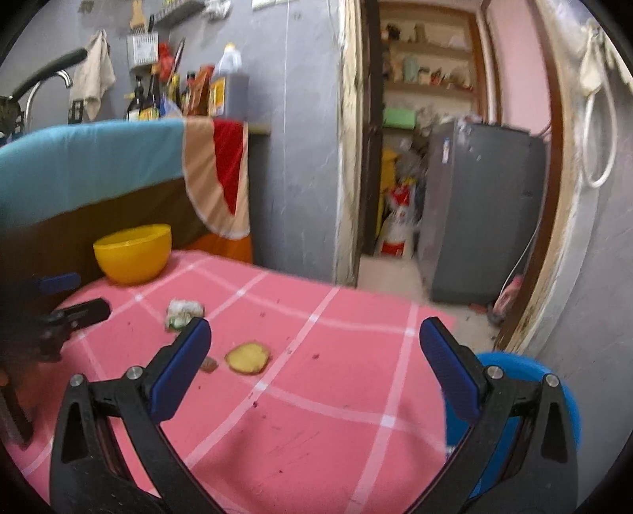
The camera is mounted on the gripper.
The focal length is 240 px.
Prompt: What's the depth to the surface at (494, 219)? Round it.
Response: Approximately 0.80 metres.

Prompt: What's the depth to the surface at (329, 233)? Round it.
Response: Approximately 0.70 metres.

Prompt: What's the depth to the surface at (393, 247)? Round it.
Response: Approximately 1.51 metres.

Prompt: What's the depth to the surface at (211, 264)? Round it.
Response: Approximately 0.36 metres.

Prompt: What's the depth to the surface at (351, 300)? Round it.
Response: Approximately 0.29 metres.

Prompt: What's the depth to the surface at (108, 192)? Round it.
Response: Approximately 0.27 metres.

